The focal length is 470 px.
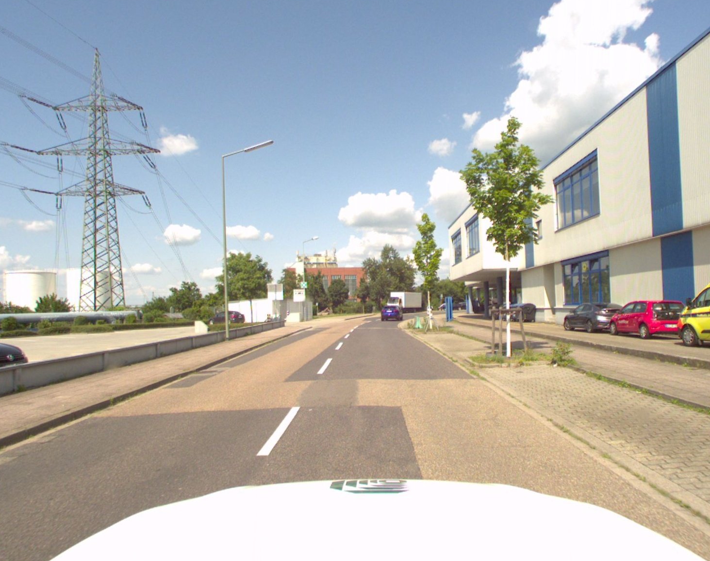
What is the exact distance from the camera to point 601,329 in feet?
69.7

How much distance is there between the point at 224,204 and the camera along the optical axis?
71.5 ft

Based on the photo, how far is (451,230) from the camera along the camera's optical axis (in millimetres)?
54806

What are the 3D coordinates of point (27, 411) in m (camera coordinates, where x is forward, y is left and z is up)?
(6.73, 4.67, -1.85)

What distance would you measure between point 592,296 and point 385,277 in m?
54.3

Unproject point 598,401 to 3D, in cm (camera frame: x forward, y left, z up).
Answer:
(681, -359, -176)

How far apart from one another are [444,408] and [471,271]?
1531 inches

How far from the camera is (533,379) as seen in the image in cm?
900

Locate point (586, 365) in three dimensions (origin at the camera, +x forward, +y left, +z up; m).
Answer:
(9.84, -4.91, -1.79)

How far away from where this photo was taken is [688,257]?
18.1 metres

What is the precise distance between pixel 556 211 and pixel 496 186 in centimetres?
2066

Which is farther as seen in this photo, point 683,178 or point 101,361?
point 683,178

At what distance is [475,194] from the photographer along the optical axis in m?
12.7

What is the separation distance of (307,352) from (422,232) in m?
13.0

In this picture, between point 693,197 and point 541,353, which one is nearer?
point 541,353

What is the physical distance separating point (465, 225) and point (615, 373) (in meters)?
38.7

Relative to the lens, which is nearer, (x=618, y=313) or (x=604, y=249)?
(x=618, y=313)

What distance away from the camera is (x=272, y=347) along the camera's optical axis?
18538mm

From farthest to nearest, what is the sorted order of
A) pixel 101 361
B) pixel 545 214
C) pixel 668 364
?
pixel 545 214 > pixel 101 361 > pixel 668 364

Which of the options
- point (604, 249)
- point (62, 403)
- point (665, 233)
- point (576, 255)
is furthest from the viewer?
point (576, 255)

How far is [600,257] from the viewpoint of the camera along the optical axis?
2521 cm

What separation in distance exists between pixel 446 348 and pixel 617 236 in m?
12.6

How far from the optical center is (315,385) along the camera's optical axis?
878cm
